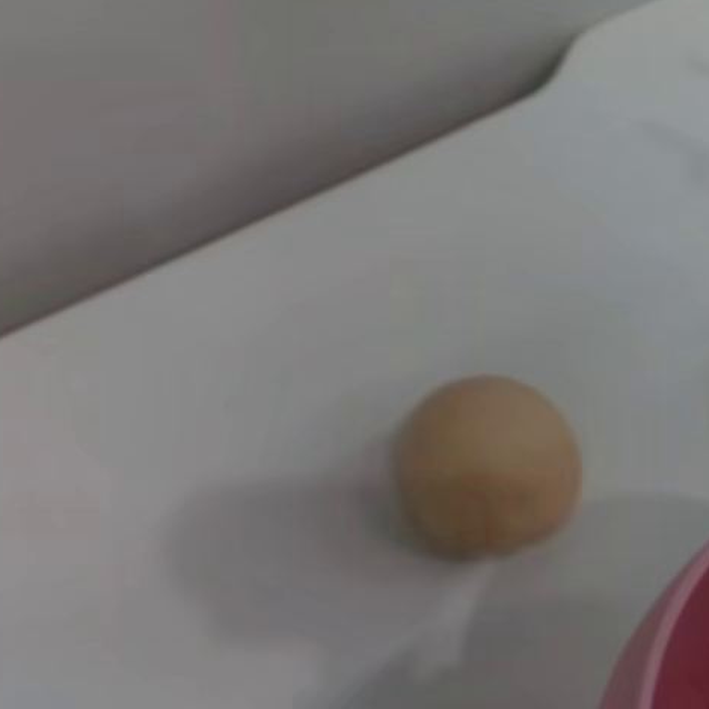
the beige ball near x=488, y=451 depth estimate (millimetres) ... 287
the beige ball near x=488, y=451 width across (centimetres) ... 6.0
